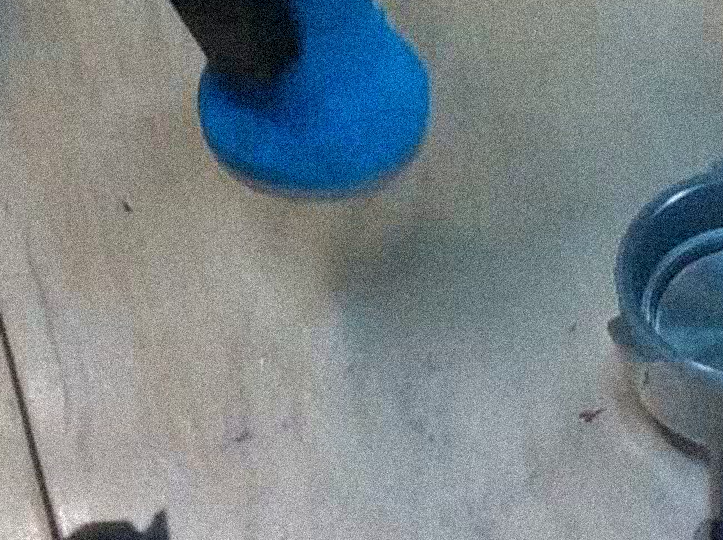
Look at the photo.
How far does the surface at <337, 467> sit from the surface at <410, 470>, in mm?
Roughly 17 mm.

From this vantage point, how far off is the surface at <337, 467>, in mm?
Roughly 319 mm.

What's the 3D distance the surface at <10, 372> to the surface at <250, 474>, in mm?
Roughly 67 mm.

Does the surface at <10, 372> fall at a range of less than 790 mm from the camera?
Yep.

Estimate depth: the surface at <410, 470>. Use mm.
Roughly 316 mm.

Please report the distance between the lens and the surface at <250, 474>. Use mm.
Roughly 321 mm.

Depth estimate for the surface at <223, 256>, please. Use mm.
Roughly 354 mm.

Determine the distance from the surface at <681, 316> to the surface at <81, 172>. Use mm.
Roughly 166 mm.

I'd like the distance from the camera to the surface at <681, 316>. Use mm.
Roughly 306 mm.

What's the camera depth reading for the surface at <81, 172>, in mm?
Roughly 374 mm.

